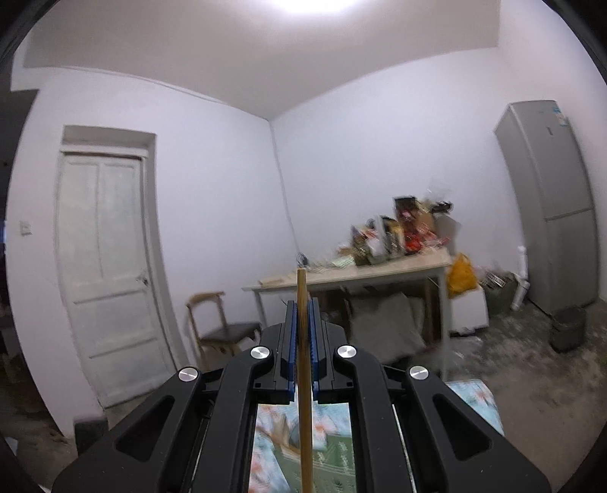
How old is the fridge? Can't tell from the photo.
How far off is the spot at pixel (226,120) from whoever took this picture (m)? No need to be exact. About 2.3m
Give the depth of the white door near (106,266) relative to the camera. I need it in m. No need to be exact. About 1.3m
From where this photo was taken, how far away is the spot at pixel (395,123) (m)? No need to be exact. About 2.0m
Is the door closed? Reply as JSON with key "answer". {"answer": "yes"}
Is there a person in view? No, nobody is visible.
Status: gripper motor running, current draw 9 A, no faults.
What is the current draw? The current draw is 9 A.
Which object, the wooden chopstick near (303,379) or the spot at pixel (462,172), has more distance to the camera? The spot at pixel (462,172)
